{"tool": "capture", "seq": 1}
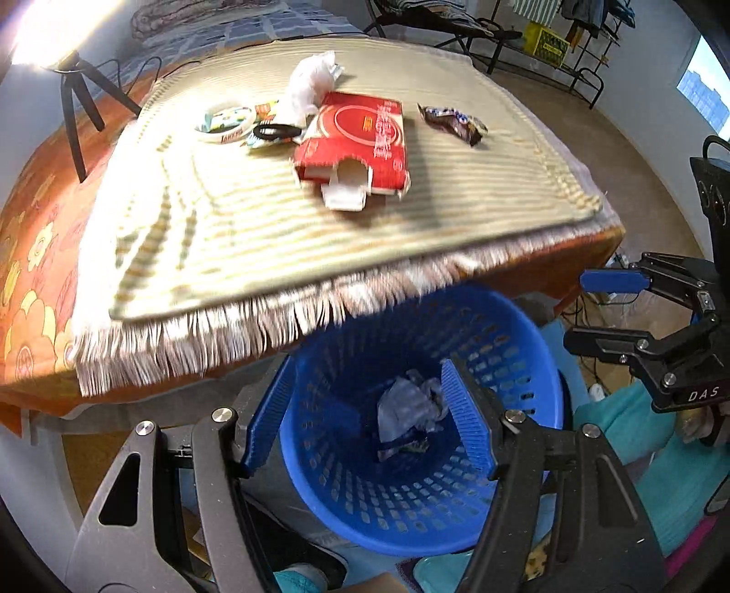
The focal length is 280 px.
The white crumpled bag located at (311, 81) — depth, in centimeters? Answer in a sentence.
The white crumpled bag located at (311, 81) sits about 20.1 cm away.
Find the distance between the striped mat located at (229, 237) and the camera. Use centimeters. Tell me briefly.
Approximately 17.3 cm.
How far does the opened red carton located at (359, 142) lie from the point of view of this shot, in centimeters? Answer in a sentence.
The opened red carton located at (359, 142) sits about 19.0 cm away.
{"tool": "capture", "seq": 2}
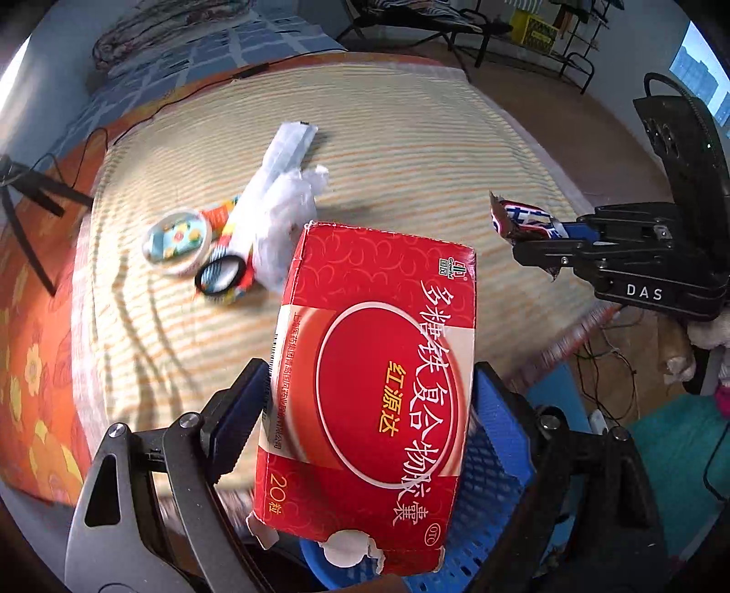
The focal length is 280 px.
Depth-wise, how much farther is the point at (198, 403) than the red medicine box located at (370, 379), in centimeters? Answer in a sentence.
It's 5.7 cm farther away.
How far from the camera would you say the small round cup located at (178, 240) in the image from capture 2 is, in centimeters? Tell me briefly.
Approximately 19.2 cm.
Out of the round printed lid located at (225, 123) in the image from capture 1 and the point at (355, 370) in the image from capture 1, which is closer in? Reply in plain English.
The round printed lid located at (225, 123) in the image from capture 1, by the look of it.
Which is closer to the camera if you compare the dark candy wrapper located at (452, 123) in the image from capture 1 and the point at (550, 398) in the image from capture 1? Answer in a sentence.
It looks like the point at (550, 398) in the image from capture 1 is nearer.
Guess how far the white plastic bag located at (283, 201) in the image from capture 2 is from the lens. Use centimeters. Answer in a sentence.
It's 17.4 cm away.
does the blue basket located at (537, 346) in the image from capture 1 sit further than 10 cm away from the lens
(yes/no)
Yes
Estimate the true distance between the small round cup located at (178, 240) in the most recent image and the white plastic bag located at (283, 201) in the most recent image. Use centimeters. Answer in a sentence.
The distance is about 10.3 cm.
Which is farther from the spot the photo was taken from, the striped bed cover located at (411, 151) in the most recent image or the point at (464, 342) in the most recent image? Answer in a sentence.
That would be the striped bed cover located at (411, 151) in the most recent image.
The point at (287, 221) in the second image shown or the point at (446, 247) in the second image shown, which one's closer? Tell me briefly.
the point at (446, 247) in the second image shown
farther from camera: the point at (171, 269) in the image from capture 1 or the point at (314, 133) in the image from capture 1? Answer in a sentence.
That would be the point at (314, 133) in the image from capture 1.
